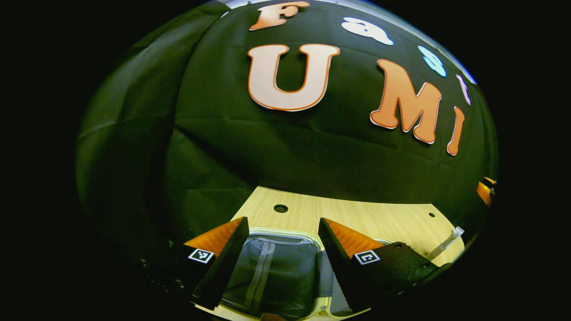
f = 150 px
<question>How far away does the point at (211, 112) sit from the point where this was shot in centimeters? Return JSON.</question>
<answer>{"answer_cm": 51.9}</answer>
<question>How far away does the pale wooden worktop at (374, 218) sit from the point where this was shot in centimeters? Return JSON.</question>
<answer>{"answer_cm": 49.6}</answer>
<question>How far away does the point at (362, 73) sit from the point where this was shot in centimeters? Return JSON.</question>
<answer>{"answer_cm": 35.8}</answer>
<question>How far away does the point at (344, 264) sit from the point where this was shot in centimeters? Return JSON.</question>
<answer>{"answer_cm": 6.7}</answer>
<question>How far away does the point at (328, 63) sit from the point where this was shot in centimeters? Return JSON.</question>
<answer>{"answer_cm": 35.8}</answer>
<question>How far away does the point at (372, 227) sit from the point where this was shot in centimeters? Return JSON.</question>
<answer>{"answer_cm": 44.4}</answer>
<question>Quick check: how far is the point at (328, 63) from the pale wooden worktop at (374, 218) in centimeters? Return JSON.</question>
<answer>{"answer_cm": 71.7}</answer>
